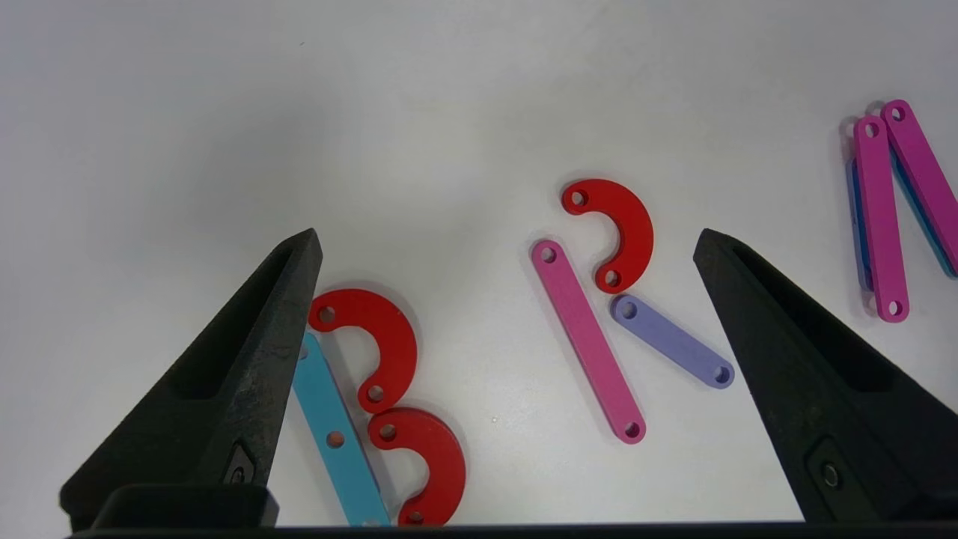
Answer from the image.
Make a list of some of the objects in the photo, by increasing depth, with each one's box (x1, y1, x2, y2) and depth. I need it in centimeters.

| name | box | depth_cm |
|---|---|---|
| light blue plastic strip | [293, 332, 390, 526] | 25.4 |
| red curved plastic piece | [368, 407, 466, 526] | 26.4 |
| red curved plastic piece | [308, 289, 418, 414] | 26.4 |
| pink plastic strip | [531, 240, 646, 444] | 27.8 |
| purple plastic strip | [611, 294, 735, 389] | 28.3 |
| red curved plastic piece | [561, 179, 653, 294] | 28.3 |
| pink plastic strip | [855, 116, 909, 323] | 30.0 |
| pink plastic strip | [881, 100, 958, 270] | 30.5 |
| dark blue plastic strip | [846, 159, 873, 292] | 30.7 |

